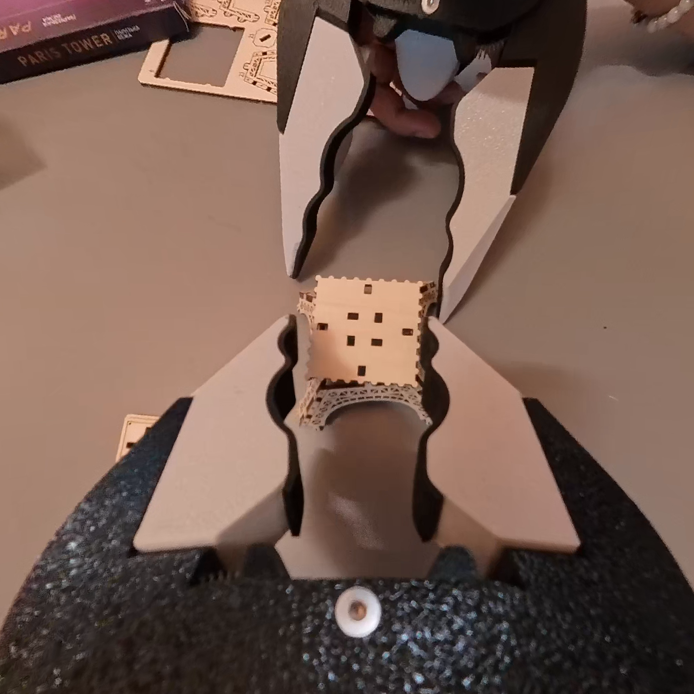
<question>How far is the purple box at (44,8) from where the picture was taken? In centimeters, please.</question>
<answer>From the lens, the purple box at (44,8) is about 24.3 cm away.</answer>
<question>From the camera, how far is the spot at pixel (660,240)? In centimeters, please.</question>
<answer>The spot at pixel (660,240) is at a depth of 18.7 cm.</answer>
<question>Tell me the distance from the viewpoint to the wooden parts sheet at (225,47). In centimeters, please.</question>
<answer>The depth of the wooden parts sheet at (225,47) is 24.6 cm.</answer>
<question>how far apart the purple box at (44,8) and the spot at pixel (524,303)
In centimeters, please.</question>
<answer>Measured in 3D, the distance from the purple box at (44,8) to the spot at pixel (524,303) is 33.9 cm.</answer>
